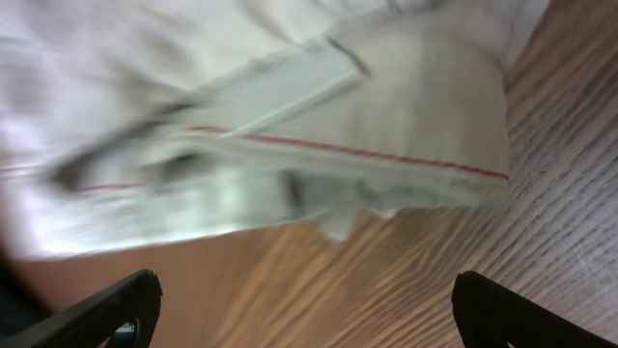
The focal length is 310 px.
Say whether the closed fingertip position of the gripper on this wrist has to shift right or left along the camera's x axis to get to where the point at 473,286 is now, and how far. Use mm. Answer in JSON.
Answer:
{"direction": "right", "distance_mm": 46}

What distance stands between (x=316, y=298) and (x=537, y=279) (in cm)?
11.7

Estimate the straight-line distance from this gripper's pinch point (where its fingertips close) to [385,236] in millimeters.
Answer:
76

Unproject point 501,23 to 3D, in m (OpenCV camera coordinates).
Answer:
(0.069, -0.053, 0.110)

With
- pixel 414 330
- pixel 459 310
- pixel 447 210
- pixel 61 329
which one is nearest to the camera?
pixel 61 329

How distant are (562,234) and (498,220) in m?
0.023

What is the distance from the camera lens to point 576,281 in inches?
5.05

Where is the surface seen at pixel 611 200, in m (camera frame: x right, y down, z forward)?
(0.112, 0.010, 0.114)

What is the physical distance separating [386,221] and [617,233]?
8.6 cm

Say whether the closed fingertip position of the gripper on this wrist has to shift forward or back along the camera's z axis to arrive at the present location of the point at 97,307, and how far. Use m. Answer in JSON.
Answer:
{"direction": "back", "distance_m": 0.027}

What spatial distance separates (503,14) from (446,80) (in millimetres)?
28

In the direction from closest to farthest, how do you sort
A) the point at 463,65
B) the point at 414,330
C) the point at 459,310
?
the point at 459,310 < the point at 463,65 < the point at 414,330

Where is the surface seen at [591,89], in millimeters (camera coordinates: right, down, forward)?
(97, -28, 106)

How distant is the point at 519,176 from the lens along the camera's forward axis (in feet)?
0.407

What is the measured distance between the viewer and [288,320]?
0.215m

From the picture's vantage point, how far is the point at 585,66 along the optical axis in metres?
0.104

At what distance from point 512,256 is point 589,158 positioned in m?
0.050

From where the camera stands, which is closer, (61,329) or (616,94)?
(61,329)

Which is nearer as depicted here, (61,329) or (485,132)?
(61,329)

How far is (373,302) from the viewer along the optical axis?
0.581 feet

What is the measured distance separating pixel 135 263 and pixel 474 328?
0.279m

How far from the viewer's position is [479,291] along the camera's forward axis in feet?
0.270

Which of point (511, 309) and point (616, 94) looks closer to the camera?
point (511, 309)

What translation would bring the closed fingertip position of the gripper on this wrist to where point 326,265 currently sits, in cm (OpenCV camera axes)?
(1.2, 1.9, 8.8)

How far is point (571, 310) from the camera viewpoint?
133 mm

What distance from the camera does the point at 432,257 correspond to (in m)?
0.152

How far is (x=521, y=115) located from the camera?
4.59 inches
